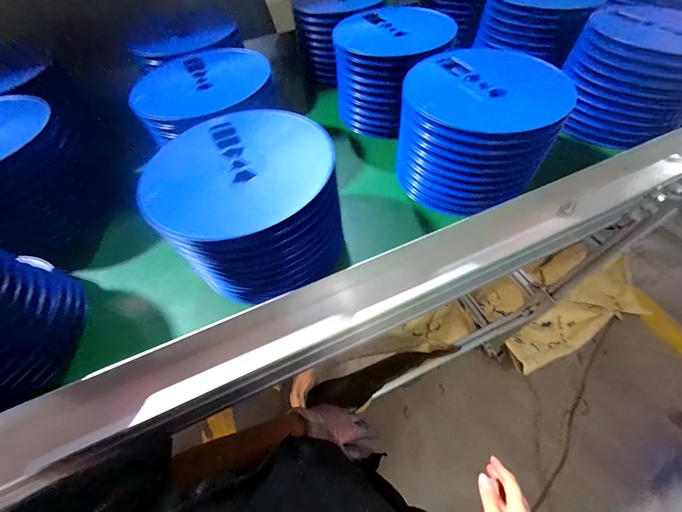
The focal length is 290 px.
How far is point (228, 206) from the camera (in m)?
0.259
